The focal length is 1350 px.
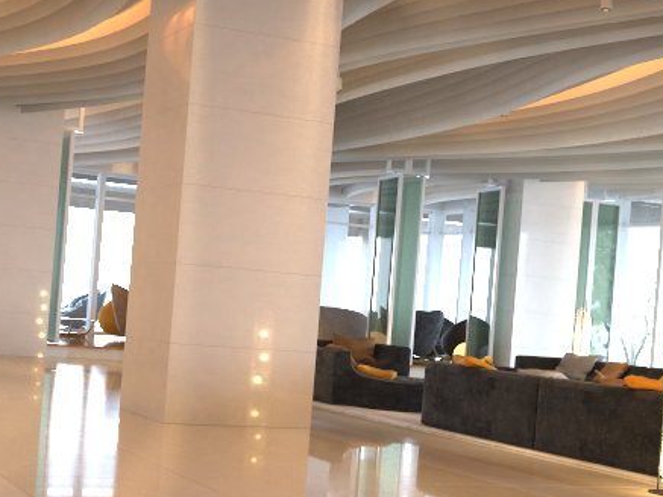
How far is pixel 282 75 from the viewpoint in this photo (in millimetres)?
10866

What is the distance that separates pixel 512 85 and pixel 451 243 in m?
15.1

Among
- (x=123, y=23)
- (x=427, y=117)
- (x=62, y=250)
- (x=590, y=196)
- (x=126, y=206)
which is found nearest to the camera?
(x=123, y=23)

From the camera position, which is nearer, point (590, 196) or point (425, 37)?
point (425, 37)

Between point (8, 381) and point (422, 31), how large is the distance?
557 cm

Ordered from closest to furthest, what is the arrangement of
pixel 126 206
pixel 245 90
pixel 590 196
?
pixel 245 90 < pixel 590 196 < pixel 126 206

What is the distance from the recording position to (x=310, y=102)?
10958 millimetres

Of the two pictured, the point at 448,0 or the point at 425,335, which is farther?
the point at 425,335

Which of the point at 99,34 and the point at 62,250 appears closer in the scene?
the point at 99,34

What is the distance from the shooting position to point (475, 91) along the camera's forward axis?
1632cm

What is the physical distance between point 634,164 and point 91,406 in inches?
448

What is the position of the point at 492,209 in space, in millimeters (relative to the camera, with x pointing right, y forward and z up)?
(2816, 23604, 671)

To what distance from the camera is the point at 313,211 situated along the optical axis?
11.0m

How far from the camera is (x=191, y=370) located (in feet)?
34.5

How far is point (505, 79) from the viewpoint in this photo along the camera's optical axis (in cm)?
1536

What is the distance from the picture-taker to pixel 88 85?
17.3 meters

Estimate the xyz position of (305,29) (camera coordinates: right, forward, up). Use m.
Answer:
(-0.21, 10.95, 1.76)

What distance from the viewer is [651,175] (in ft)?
69.3

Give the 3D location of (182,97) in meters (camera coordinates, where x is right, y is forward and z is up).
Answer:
(-1.17, 10.67, 1.18)

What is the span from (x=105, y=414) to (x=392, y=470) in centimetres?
331

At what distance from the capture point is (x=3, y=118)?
19432mm

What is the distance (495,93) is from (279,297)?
20.3 ft

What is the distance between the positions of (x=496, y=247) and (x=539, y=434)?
42.9 ft
